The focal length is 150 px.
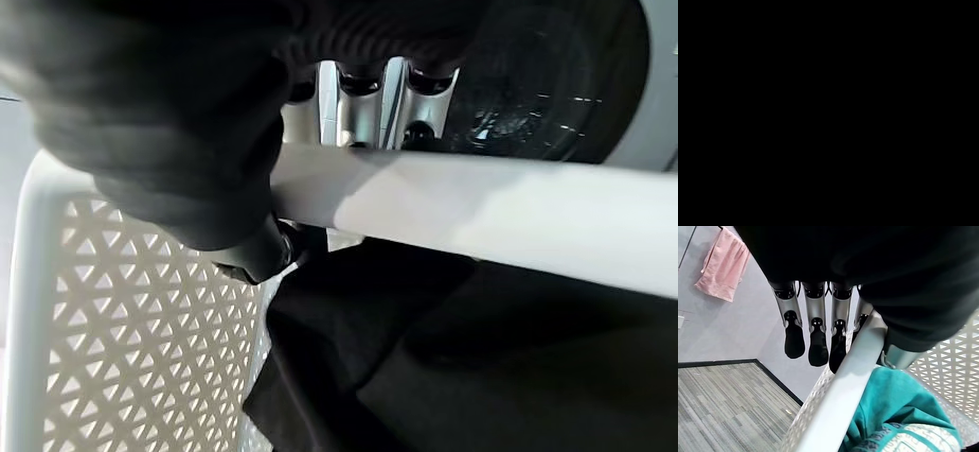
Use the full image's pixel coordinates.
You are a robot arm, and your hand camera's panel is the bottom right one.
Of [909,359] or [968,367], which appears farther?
[968,367]

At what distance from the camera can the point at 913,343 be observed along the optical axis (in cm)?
7.1

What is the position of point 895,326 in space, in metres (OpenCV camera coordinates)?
(0.029, -0.010, 0.067)

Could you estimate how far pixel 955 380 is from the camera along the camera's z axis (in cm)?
21.2

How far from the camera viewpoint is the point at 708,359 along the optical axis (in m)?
1.078

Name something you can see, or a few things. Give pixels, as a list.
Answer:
- pale wall (733, 329)

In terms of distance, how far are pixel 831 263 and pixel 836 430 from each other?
0.070 m

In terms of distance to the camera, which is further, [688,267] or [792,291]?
[688,267]

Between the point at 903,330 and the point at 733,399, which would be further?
the point at 733,399

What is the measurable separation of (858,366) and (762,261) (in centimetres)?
6.6

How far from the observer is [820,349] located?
0.394 ft

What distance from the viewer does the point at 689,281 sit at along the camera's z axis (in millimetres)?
747

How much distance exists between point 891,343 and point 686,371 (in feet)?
4.504

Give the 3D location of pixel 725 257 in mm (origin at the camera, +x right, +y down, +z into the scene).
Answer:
(-560, -476, 759)

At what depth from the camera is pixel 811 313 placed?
13.3 centimetres

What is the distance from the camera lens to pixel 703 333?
959 millimetres

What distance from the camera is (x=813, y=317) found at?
133 millimetres

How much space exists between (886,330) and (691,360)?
1355 millimetres
